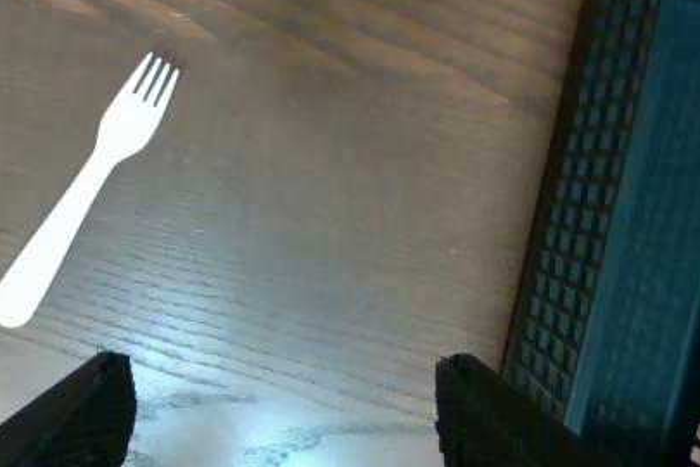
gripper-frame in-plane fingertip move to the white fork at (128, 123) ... left by 7.7 cm, down by 2.8 cm
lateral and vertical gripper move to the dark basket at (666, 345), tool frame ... right by 21.6 cm, down by 14.3 cm
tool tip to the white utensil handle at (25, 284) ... 23.9 cm
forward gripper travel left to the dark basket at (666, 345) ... 16.7 cm
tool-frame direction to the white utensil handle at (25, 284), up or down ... down
